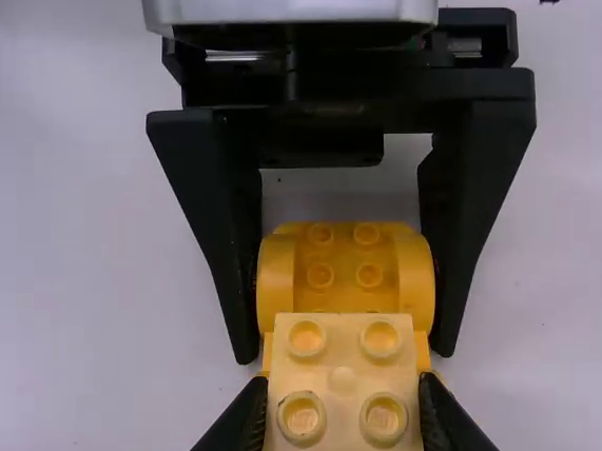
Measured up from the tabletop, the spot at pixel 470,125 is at 3 inches.
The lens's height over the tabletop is 6 inches.
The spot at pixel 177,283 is 0 inches above the tabletop.
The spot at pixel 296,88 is 3 inches above the tabletop.
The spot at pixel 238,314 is 1 inch above the tabletop.
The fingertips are 2 inches off the tabletop.
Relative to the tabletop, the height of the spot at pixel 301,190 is 0 inches.
